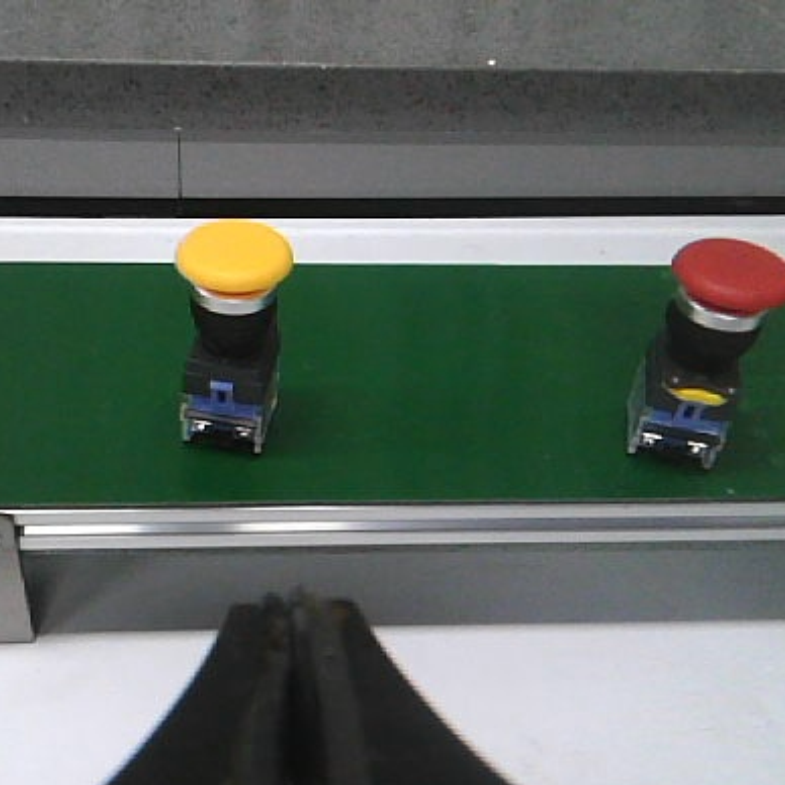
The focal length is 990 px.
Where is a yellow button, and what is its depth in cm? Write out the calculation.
Pixel: (235, 257)
Endpoints: (177, 257), (292, 257)
Size in pixels = 292 - 177 = 115 px
True size: about 3.7 cm
Depth = focal length * true size / size in pixels = 990 * 3.7 / 115 = 31.9 cm
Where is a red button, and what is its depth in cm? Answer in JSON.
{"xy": [739, 278], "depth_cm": 32.7}
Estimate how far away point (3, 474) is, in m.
0.34
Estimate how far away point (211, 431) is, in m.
0.35
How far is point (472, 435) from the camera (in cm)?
36.9
